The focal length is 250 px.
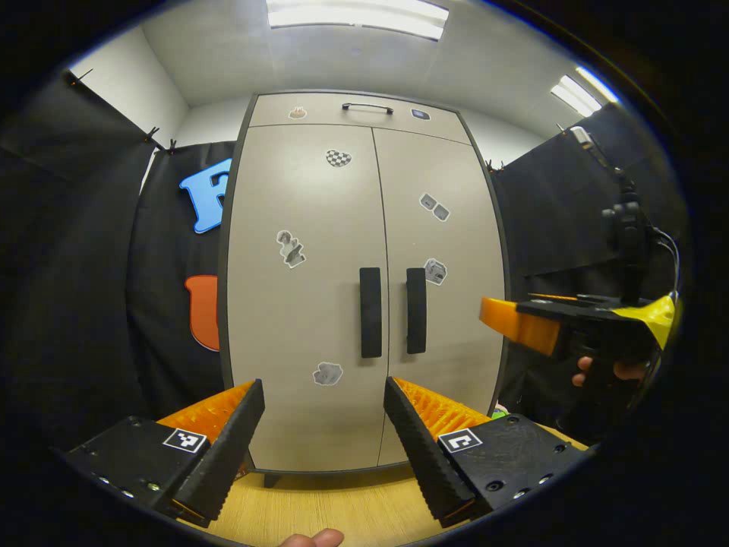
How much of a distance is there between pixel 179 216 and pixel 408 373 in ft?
2.93

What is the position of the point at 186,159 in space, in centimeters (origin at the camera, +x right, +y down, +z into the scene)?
(-71.0, -55.1, 69.4)

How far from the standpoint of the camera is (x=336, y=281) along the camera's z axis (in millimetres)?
344

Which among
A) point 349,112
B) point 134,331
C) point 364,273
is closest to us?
point 364,273

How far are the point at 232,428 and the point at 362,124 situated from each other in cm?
52.4

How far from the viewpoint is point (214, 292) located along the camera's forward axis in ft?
2.22

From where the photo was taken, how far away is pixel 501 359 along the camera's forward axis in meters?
0.40

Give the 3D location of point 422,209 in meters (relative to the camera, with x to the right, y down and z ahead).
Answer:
(0.100, -0.122, 0.389)

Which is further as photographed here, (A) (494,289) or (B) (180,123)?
(B) (180,123)

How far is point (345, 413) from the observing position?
0.33m

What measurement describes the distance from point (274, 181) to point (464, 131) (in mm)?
450

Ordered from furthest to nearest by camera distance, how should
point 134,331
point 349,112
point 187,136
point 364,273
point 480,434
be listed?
1. point 187,136
2. point 134,331
3. point 349,112
4. point 364,273
5. point 480,434

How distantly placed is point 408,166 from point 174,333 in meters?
0.85

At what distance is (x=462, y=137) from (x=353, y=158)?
11.24 inches

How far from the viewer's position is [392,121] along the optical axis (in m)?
0.41

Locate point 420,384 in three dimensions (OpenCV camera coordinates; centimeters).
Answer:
(10.0, 21.2, 36.6)

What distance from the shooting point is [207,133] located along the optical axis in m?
1.01

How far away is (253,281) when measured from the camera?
1.040ft

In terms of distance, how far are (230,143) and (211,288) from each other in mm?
694

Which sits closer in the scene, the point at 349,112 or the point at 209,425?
the point at 209,425

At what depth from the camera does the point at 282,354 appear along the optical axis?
0.32 m

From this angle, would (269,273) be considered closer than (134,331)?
Yes

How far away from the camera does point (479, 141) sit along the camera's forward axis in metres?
1.38
